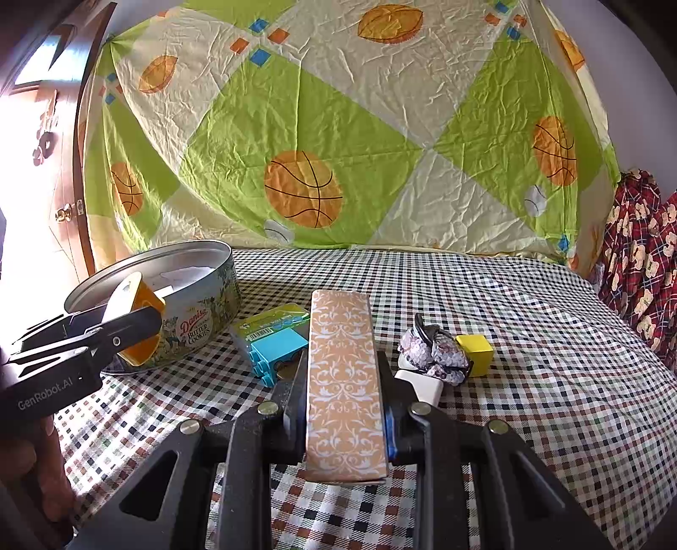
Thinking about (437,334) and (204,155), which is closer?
(437,334)

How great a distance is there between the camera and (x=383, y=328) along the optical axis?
0.27 metres

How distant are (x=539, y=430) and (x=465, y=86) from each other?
0.55 meters

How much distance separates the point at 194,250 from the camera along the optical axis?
0.40 metres

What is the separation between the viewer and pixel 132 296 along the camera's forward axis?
0.13 meters

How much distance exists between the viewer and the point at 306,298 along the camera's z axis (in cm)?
34.5

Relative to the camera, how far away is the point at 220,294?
259 mm

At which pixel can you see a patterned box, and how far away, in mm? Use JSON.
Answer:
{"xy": [343, 381], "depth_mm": 85}

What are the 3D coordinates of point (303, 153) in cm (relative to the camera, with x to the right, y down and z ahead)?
(-7.3, -26.2, 44.1)

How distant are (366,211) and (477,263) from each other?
0.24 metres

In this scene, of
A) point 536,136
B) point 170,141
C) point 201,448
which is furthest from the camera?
point 170,141

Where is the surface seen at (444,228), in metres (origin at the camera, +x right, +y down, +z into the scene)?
(0.204, -0.125, 0.478)

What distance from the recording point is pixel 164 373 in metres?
0.20

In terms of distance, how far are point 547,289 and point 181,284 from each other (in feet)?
2.05

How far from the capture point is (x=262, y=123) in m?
0.42

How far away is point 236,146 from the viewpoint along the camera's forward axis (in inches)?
17.35

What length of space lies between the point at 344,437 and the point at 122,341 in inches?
4.94

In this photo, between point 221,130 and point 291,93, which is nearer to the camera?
point 291,93
